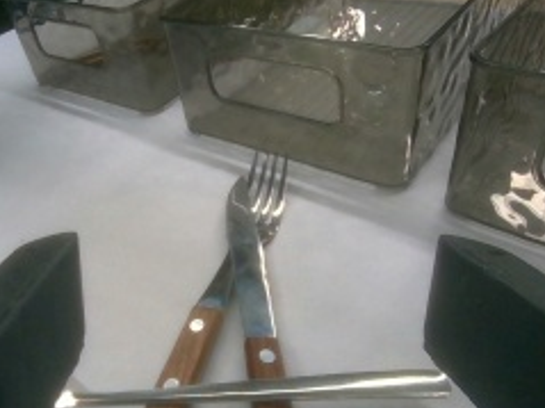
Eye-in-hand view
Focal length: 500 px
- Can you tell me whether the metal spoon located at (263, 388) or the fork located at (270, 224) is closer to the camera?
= metal spoon
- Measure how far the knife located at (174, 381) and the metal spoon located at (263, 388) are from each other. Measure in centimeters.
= 3.4
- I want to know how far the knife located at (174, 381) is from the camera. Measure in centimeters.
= 17.5
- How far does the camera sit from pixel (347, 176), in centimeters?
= 27.6
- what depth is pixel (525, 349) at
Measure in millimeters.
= 79
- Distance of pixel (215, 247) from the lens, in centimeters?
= 24.5
